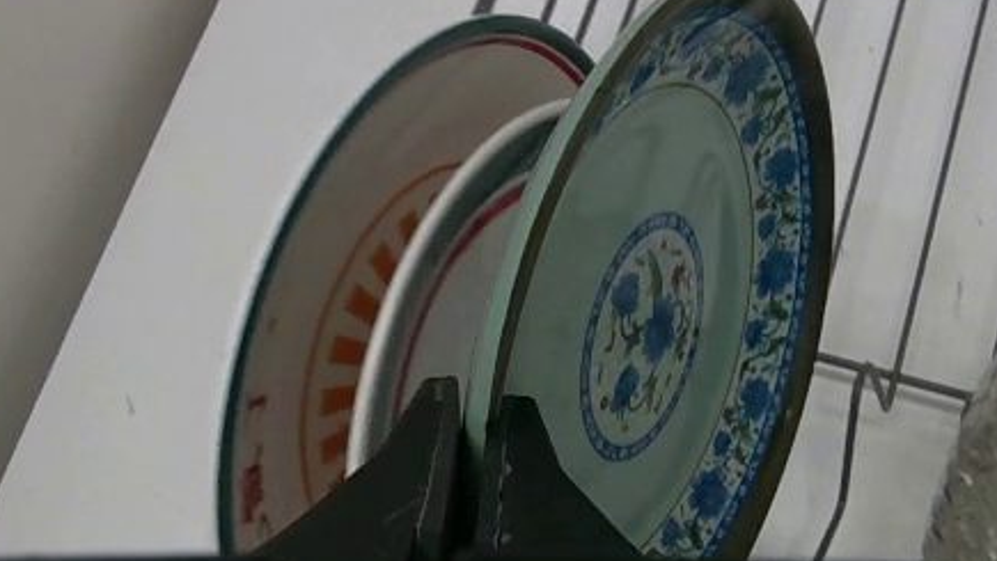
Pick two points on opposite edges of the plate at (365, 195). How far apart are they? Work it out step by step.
True span ≈ 12.9 cm
Edges: (218, 500), (510, 16)
Span in pixels = sqrt((510 - 218)^2 + (500 - 16)^2) = 565 px
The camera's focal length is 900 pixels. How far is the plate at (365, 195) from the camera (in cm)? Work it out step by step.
Distance = focal length * true span / span in pixels = 900 * 12.9 / 565 = 20.5 cm
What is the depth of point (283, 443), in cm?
18.6
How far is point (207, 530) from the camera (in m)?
0.372
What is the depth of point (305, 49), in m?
0.433
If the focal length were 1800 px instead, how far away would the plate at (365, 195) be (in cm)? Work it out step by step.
Distance = focal length * true span / span in pixels = 1800 * 12.9 / 565 = 41.1 cm
